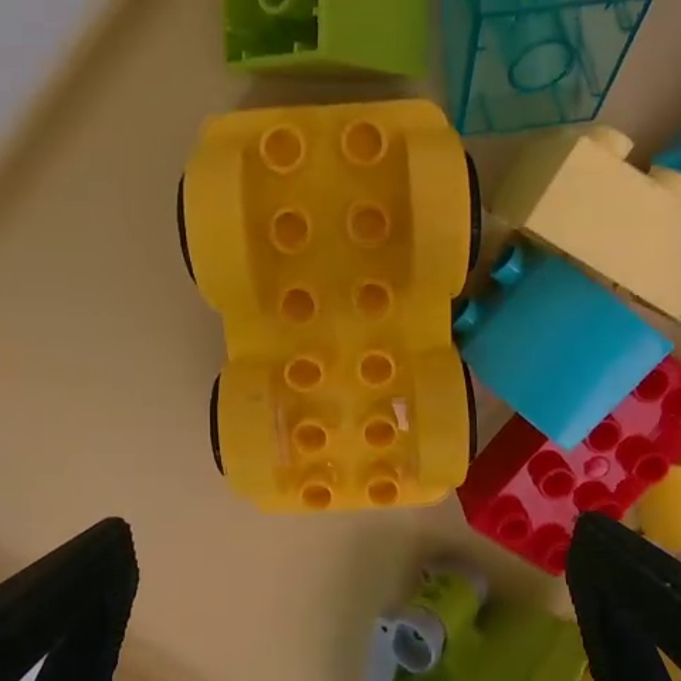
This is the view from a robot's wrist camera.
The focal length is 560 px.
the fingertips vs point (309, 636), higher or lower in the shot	Higher.
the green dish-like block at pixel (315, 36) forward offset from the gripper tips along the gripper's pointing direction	53 millimetres.
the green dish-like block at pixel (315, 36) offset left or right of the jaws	Left: 7 millimetres.
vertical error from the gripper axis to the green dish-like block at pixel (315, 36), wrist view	Up: 80 millimetres.
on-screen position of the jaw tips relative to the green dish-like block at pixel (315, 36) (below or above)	Below.
